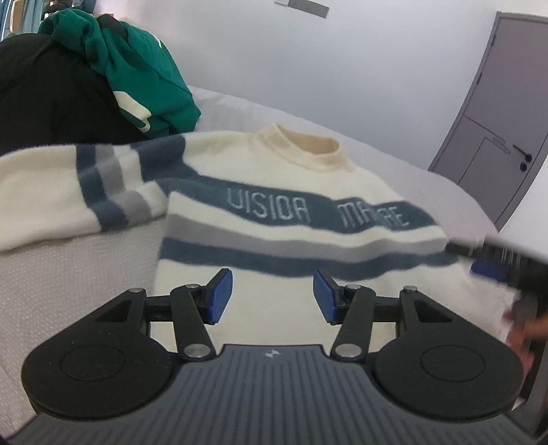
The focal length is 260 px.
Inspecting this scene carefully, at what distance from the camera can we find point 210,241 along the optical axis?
11.66 inches

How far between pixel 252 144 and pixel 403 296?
1.529 feet

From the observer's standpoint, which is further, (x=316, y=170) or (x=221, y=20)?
(x=221, y=20)

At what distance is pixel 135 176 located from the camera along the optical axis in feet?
1.066

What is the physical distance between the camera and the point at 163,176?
0.352m

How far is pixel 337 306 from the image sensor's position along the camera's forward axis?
0.331 ft

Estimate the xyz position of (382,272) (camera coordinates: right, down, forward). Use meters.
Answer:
(0.149, 0.078, 0.339)

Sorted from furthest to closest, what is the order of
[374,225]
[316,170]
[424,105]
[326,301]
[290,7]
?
[424,105], [290,7], [316,170], [374,225], [326,301]

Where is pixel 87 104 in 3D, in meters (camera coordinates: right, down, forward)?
(-0.296, -0.177, 0.287)

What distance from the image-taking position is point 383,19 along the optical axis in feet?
3.905

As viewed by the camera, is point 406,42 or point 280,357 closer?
point 280,357

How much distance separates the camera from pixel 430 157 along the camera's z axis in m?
1.745

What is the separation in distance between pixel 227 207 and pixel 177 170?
0.360 ft

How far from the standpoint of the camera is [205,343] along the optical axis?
64mm

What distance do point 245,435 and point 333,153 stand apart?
0.577m

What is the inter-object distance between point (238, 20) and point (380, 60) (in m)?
0.958

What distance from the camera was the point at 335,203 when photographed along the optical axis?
0.448 metres
